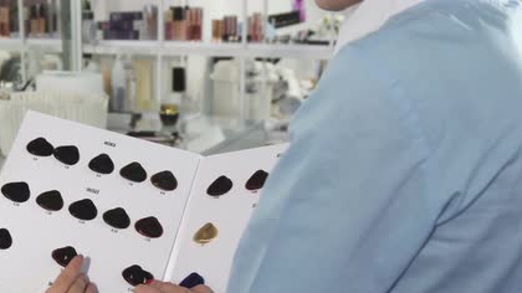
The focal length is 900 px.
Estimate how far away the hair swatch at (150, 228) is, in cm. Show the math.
Endpoints: (134, 227), (162, 227)
True span ≈ 4.0 cm
Span in the image = 162 - 134 = 28 px
Depth = focal length * true span / span in the image = 900 * 4.0 / 28 = 128.6 cm
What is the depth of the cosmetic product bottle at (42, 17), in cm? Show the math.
Endpoints: (40, 3), (42, 35)
True span ≈ 11.0 cm
Span in the image = sqrt((42 - 40)^2 + (35 - 3)^2) = 32 px
Depth = focal length * true span / span in the image = 900 * 11.0 / 32 = 309.4 cm
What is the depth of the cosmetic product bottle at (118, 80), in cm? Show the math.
Endpoints: (118, 55), (118, 112)
True span ≈ 21.4 cm
Span in the image = 112 - 55 = 57 px
Depth = focal length * true span / span in the image = 900 * 21.4 / 57 = 337.9 cm
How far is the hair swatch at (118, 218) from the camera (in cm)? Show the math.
Endpoints: (102, 218), (129, 218)
True span ≈ 3.9 cm
Span in the image = 129 - 102 = 27 px
Depth = focal length * true span / span in the image = 900 * 3.9 / 27 = 130.0 cm
